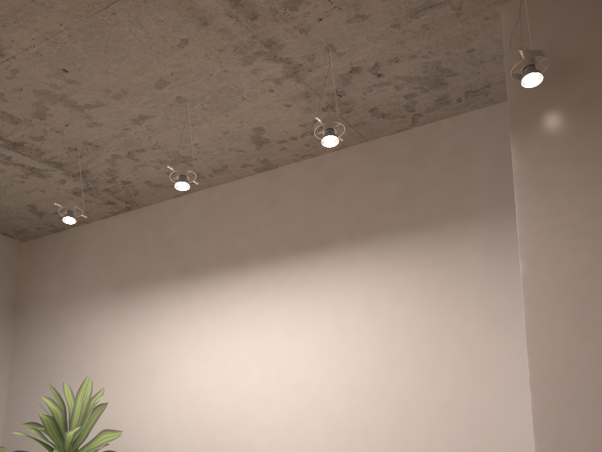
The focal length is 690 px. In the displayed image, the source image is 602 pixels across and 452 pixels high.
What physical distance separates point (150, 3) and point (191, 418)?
2.30m

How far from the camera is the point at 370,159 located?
3.94m

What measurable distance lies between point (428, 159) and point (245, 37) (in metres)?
1.19

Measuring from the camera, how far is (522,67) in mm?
2633

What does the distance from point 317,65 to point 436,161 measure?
84 centimetres

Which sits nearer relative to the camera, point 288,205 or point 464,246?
point 464,246

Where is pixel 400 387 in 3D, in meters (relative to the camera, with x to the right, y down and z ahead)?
(0.49, 0.80, 3.39)

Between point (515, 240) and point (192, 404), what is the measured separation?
2051 millimetres

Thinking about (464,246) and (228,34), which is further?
(464,246)

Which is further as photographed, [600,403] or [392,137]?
[392,137]

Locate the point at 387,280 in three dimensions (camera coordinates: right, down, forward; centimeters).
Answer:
(45, 28, 363)

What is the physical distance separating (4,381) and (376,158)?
3.24 meters

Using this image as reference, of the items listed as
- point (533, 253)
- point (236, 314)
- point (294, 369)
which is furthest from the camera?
point (236, 314)

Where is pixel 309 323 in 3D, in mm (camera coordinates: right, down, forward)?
(46, 535, 3792)

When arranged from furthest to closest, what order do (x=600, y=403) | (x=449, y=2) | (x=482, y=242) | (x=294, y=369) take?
1. (x=294, y=369)
2. (x=482, y=242)
3. (x=449, y=2)
4. (x=600, y=403)

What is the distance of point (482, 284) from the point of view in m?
3.35

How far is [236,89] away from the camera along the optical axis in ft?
11.5

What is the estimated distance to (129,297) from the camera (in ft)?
15.1

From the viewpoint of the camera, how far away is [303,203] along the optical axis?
4.08 metres

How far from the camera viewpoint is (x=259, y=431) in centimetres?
373

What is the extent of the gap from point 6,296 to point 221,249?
2015 mm

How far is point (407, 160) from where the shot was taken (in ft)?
12.5

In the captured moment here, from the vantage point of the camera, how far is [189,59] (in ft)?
10.7
